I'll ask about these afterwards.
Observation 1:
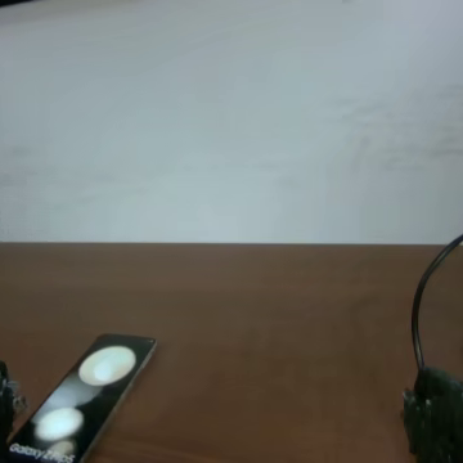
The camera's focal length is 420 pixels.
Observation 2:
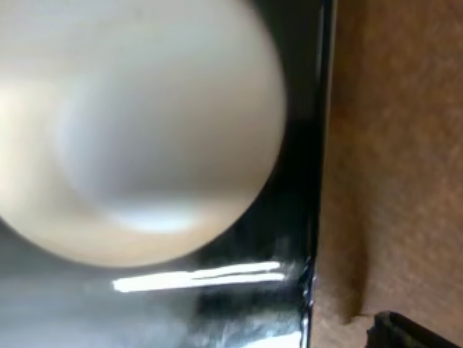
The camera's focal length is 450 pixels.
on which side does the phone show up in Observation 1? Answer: left
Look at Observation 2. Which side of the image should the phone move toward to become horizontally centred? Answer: right
